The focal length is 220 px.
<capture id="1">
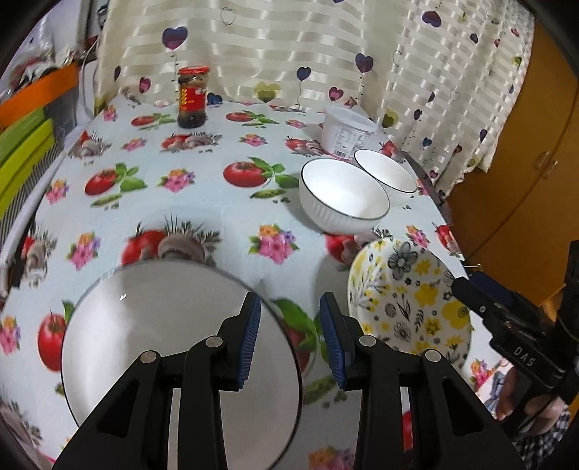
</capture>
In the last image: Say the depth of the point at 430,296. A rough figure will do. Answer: Around 238 mm
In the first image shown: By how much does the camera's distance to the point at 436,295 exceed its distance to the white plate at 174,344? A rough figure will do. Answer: Around 90 mm
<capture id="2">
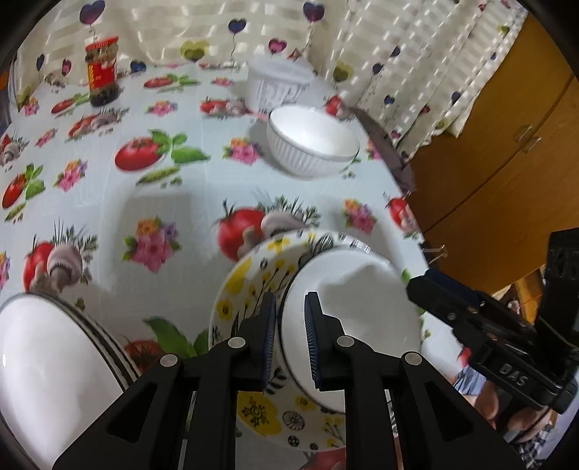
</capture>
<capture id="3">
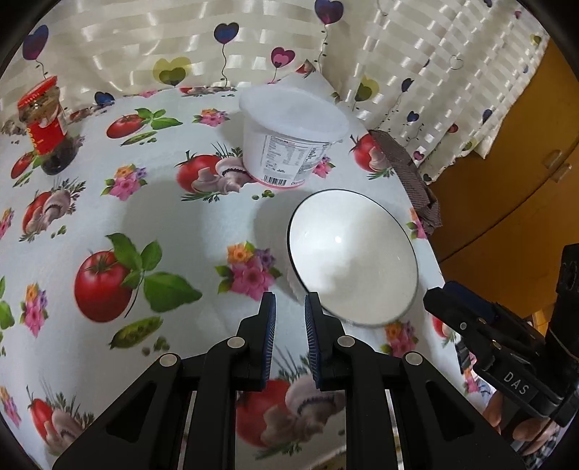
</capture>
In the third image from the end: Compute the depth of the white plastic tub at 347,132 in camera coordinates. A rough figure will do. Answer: Around 375 mm
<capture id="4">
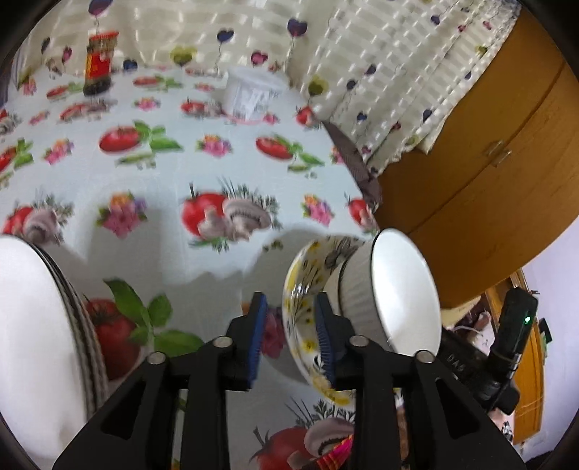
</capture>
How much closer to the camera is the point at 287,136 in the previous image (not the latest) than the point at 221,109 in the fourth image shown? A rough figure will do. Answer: 175 mm
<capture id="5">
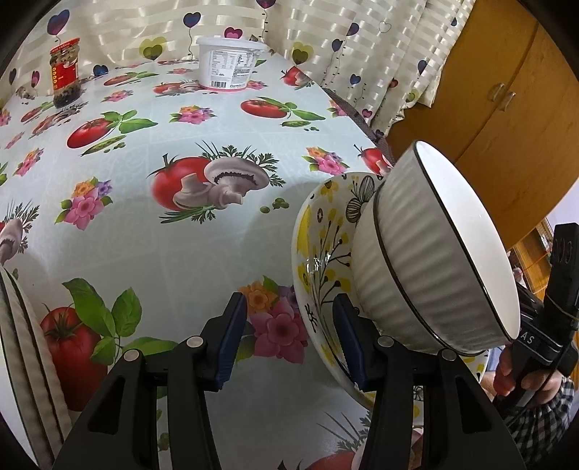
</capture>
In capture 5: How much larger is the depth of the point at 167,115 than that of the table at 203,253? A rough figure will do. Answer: Around 75 mm
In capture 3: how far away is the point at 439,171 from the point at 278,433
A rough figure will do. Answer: Around 861 mm
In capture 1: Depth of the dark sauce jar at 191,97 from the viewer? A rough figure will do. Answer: Around 340 mm
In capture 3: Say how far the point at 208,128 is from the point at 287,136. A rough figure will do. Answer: Around 162 mm
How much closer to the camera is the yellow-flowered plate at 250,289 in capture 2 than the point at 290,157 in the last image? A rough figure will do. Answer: 63 mm
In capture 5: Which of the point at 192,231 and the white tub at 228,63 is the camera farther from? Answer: The white tub at 228,63
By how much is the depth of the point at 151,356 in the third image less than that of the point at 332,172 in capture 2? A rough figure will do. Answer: 116 mm
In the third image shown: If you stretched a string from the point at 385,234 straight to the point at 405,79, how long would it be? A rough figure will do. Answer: Around 439 mm
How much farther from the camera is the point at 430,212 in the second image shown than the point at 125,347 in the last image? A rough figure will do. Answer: 759 mm
